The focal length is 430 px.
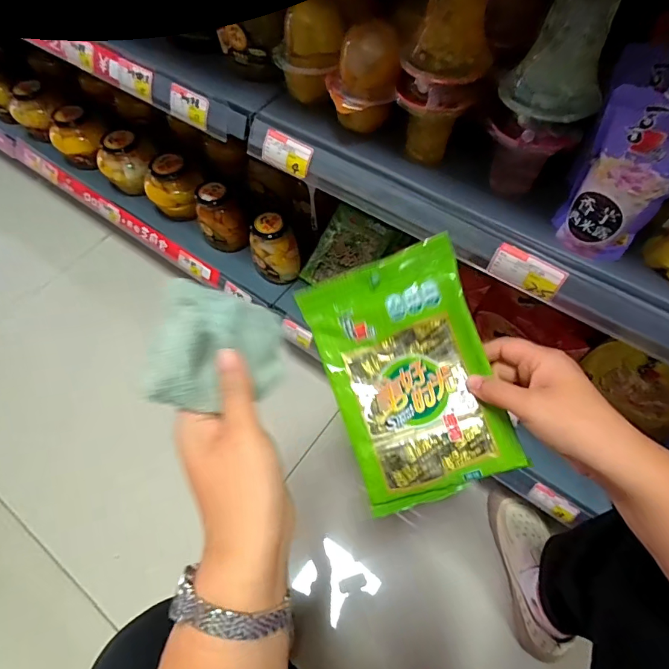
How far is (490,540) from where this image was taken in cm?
78.5

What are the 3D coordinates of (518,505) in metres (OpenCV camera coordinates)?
(0.331, 0.308, 0.782)

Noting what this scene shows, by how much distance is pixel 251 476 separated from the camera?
0.812 ft

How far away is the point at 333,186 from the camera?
0.53 m

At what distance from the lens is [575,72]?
35.4 centimetres

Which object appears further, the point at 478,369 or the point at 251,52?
the point at 251,52

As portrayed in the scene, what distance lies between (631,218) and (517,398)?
0.670ft

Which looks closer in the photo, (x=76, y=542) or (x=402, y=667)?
(x=402, y=667)

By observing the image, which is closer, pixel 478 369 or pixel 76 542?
pixel 478 369

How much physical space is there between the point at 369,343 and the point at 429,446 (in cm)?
10.2

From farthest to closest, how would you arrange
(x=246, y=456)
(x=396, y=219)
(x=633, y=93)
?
1. (x=396, y=219)
2. (x=633, y=93)
3. (x=246, y=456)

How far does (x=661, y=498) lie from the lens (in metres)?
0.28

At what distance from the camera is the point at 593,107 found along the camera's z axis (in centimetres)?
37.2

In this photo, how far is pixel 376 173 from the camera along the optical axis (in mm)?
508

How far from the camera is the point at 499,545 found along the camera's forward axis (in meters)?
0.75

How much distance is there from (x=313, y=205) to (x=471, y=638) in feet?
2.76

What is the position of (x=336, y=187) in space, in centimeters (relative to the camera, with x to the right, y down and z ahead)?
(0.3, -17.9, 53.0)

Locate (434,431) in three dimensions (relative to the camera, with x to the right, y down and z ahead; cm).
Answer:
(8.5, 8.3, 36.9)

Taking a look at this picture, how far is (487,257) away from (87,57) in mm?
672

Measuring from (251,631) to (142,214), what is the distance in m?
0.95

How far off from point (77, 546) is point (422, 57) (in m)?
0.94

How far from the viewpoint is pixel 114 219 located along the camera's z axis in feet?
3.30

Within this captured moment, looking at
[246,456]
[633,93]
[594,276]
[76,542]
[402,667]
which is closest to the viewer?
[246,456]
